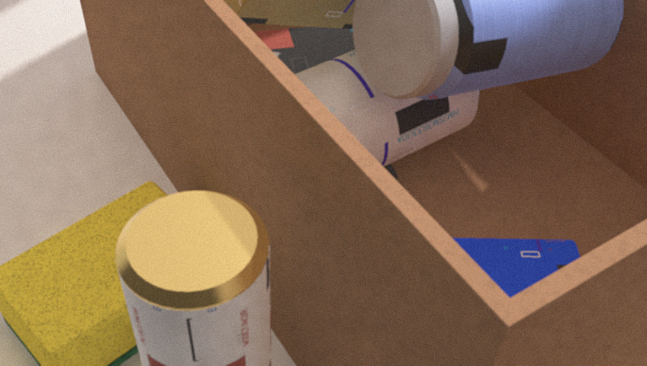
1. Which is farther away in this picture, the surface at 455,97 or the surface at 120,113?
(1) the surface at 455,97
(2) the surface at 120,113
2
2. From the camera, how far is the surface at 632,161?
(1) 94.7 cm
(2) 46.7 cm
2
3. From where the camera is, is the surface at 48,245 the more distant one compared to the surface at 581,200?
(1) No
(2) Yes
1
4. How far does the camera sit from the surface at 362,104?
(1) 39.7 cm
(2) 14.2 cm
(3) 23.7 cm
1
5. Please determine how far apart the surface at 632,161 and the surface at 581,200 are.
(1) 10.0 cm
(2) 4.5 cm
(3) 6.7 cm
2
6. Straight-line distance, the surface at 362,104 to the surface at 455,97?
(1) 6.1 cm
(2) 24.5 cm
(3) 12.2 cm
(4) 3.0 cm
1
